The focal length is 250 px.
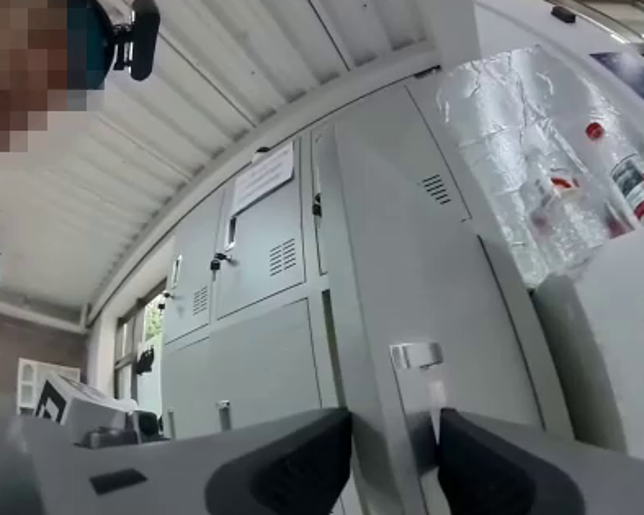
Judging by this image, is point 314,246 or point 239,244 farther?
point 239,244

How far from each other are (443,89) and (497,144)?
267 millimetres

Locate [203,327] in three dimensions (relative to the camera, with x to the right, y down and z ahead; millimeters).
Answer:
(-294, 161, 591)

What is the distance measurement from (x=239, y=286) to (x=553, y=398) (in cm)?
58.8

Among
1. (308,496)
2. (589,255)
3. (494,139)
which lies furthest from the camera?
(494,139)

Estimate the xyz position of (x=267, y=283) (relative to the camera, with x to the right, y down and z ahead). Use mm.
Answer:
(-109, 50, 502)

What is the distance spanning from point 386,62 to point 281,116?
724 mm

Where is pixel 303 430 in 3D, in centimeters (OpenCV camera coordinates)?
(-1.0, 5.9, 7.6)

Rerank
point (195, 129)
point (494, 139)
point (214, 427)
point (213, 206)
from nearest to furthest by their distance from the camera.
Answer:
point (494, 139) < point (214, 427) < point (213, 206) < point (195, 129)

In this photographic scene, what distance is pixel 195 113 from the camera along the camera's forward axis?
1587mm

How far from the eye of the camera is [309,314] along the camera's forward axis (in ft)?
1.349

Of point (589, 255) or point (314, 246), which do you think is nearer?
point (589, 255)

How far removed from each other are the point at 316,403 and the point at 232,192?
62.4 centimetres

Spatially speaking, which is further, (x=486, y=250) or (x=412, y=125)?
(x=412, y=125)

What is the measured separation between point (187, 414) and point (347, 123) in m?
0.794

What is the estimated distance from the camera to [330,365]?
353mm

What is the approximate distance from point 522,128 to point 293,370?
646 millimetres

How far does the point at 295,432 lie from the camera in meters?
0.074

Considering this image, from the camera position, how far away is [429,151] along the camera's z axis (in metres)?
0.398

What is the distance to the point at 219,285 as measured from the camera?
0.605 metres

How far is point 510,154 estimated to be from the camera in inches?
14.08

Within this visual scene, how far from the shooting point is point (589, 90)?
30.4 centimetres

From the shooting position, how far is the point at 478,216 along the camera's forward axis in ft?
0.994
